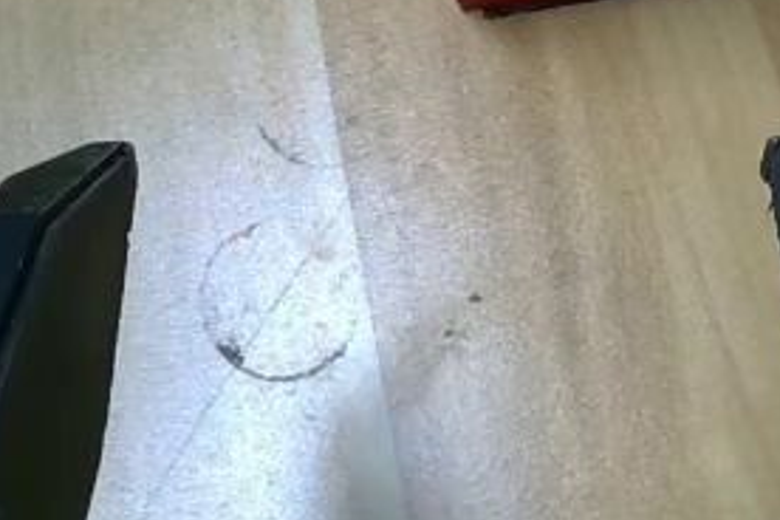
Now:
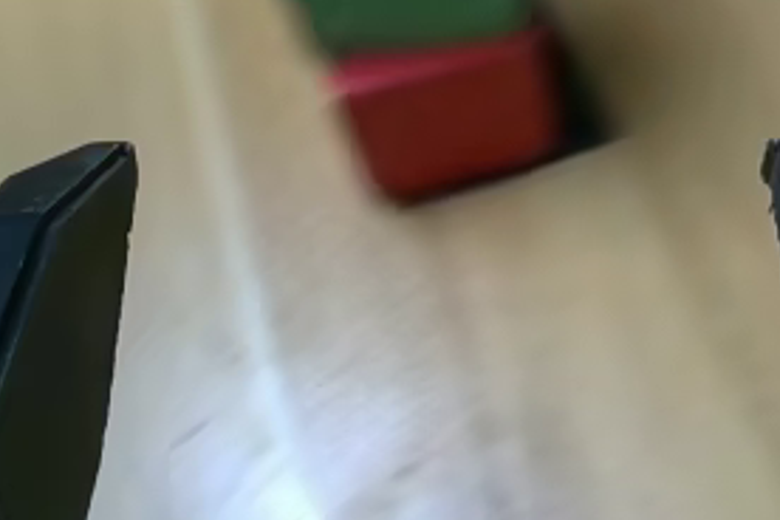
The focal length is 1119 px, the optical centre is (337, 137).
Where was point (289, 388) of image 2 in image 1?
[353, 198]
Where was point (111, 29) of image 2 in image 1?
out of view
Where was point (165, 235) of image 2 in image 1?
[223, 14]
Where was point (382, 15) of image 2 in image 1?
out of view
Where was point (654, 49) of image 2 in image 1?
out of view
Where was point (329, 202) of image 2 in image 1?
out of view
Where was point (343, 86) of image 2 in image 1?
out of view
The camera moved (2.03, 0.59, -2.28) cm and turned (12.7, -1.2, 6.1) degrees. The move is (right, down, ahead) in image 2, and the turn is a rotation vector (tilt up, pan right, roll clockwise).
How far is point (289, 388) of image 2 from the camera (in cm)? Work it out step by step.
Same point in image 1: (353, 198)
Lens distortion: small
Corrected for the turn = (353, 198) rotated by (-12.7, 1.2, -6.1) degrees = (398, 450)
Disparity in x = 398 − 289 = 109 px
Pixels from centre = 398 − 337 = 61 px
Depth = (focal length × move right − pixels from centre × move ahead) ÷ disparity = (1119 × 2.03 − 61 × (-2.28)) ÷ 109 = (2271.57 − (-139.08)) ÷ 109 = 2410.65 ÷ 109 = 22.1 cm
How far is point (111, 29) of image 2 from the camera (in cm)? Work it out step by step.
Same point in image 1: out of view, so can't triangulate
Depth ≈ 29.0 cm
